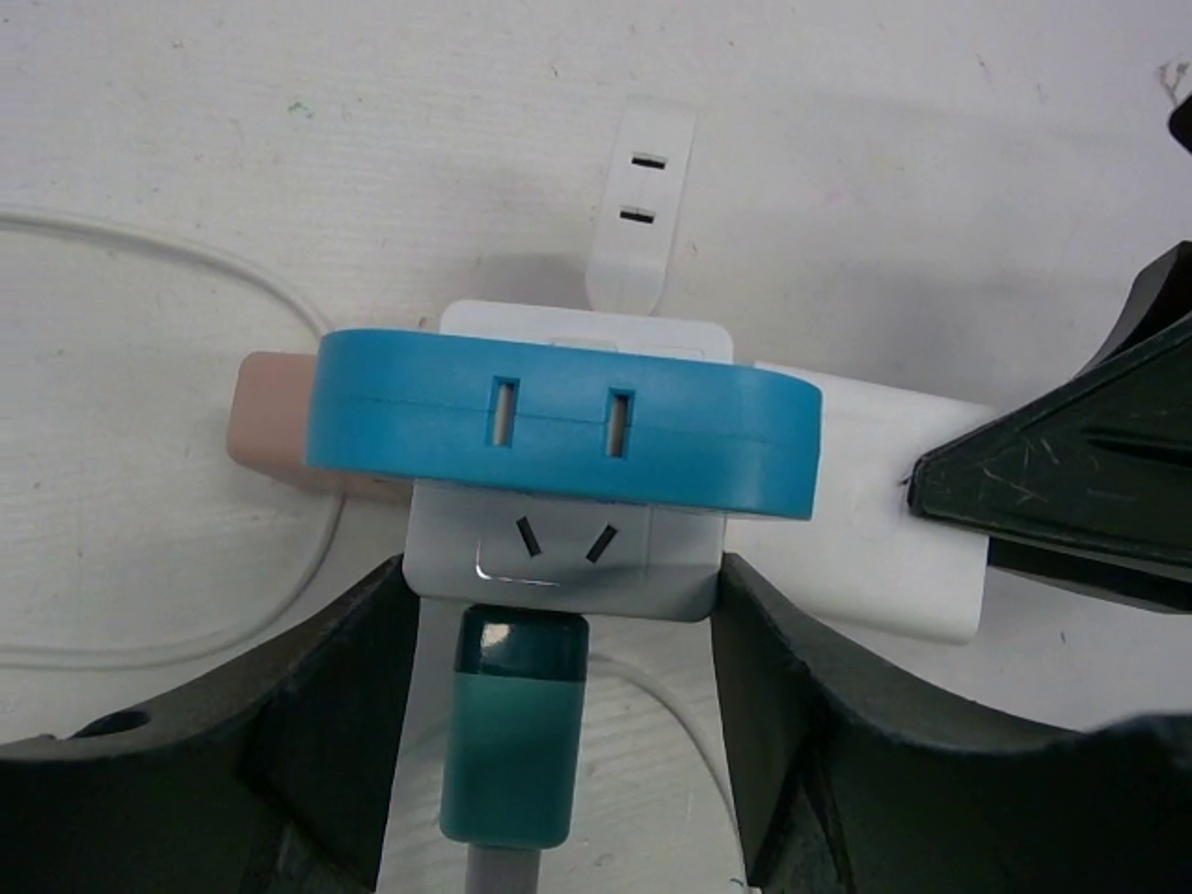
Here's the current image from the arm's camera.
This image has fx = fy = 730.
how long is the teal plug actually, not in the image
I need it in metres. 0.042
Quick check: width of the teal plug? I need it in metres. 0.024
